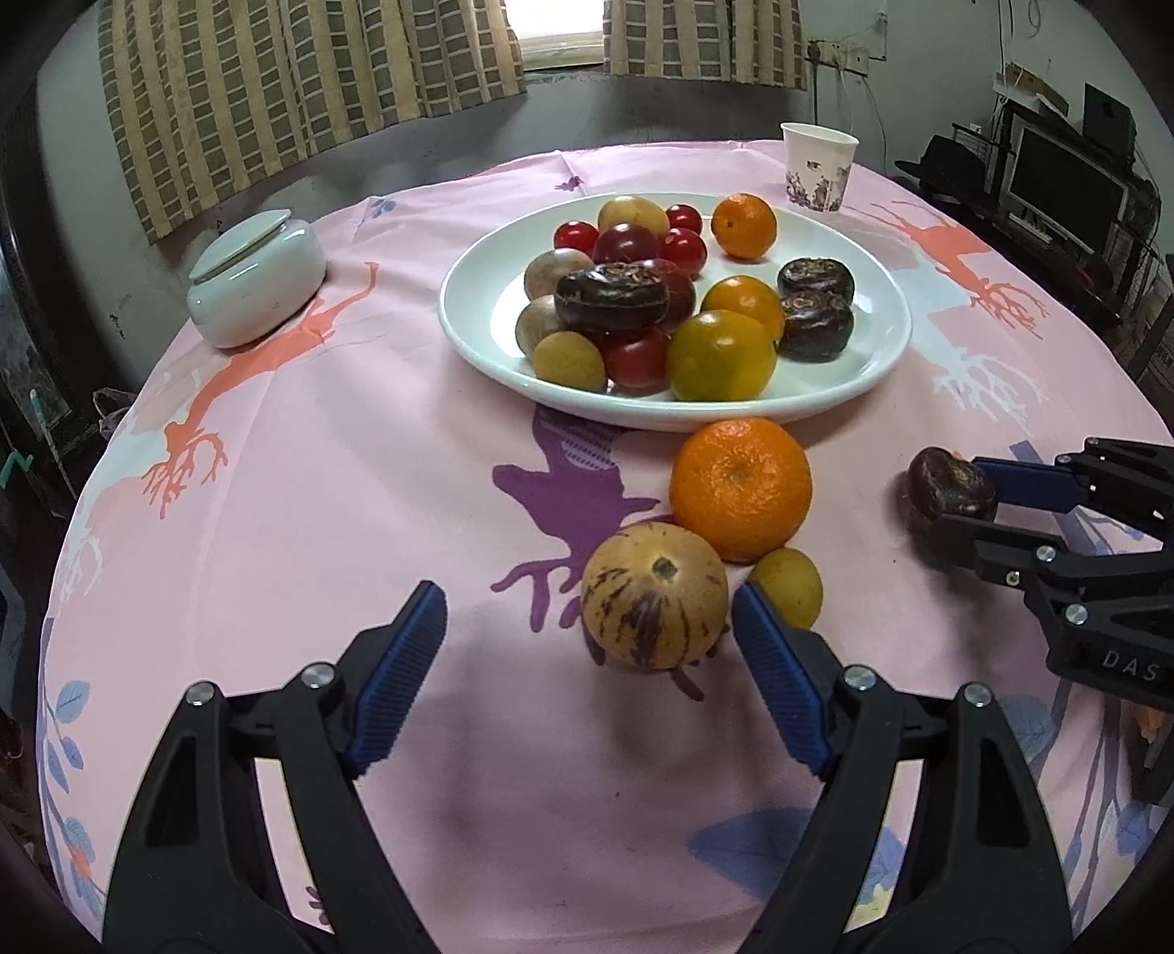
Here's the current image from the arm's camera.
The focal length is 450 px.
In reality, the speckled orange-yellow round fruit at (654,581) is 0.040 metres wide.
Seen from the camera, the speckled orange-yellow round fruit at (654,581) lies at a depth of 0.110 metres.
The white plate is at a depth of 0.240 metres.
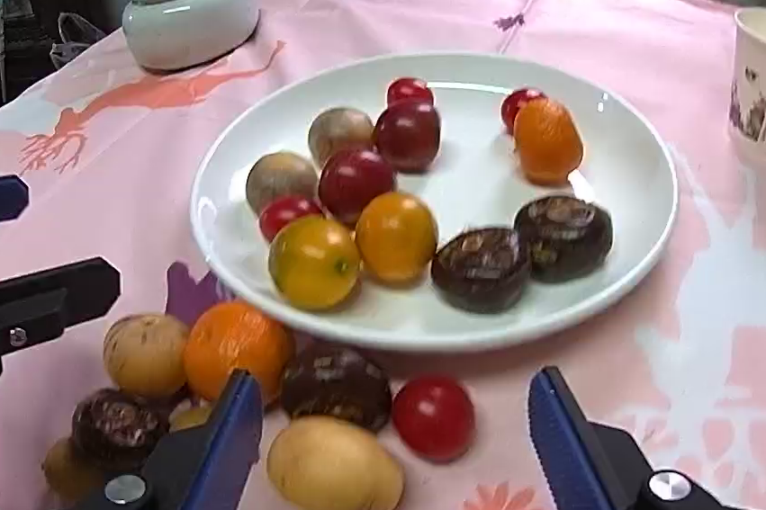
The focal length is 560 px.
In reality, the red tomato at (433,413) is 0.028 metres wide.
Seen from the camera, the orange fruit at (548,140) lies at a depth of 0.282 metres.
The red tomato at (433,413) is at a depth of 0.189 metres.
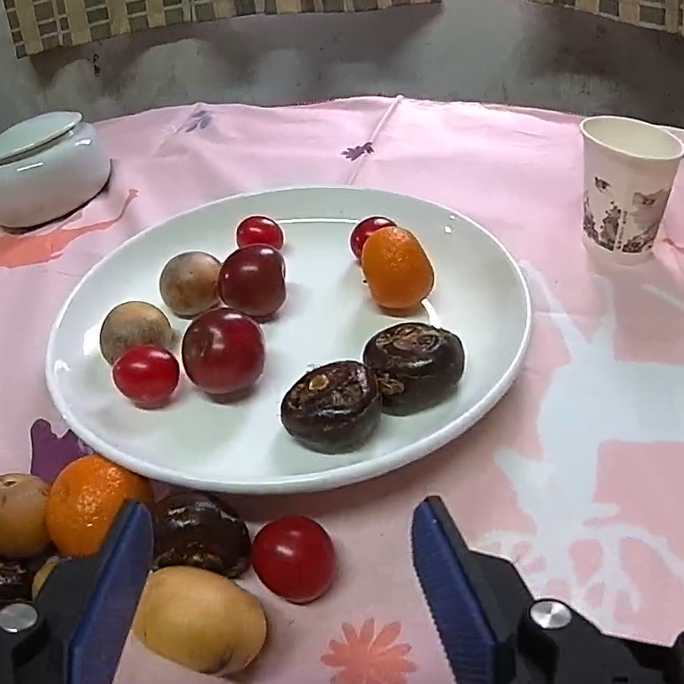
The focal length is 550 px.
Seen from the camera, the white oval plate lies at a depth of 0.247 metres.
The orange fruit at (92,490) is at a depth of 0.199 metres.
